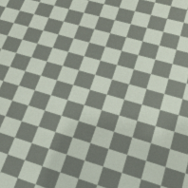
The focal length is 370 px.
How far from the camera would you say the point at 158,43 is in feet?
0.69

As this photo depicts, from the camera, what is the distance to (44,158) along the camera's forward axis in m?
0.18

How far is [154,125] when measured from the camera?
0.19 m

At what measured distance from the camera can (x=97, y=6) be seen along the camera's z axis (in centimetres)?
22.2
